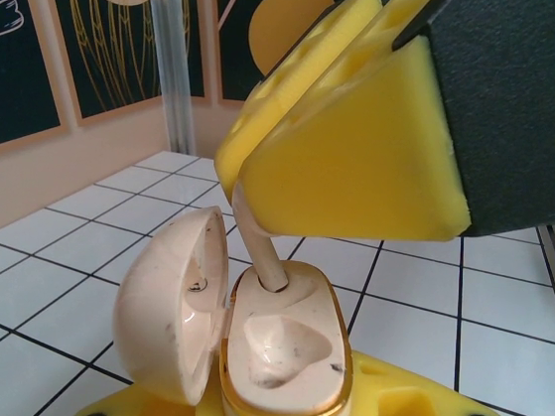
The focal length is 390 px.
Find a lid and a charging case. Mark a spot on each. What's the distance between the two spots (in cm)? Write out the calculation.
Lid: pixel (173, 306), depth ≈ 6.4 cm
Charging case: pixel (282, 361), depth ≈ 7.0 cm
Difference across the image ≈ 2.1 cm
Depth difference = 7.0 - 6.4 = 0.6 cm
Total distance = sqrt(difference across the image^2 + depth difference^2) = sqrt(2.1^2 + 0.6^2) = 2.2 cm
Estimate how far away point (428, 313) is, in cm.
40.9
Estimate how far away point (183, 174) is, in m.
0.731
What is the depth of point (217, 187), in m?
0.679
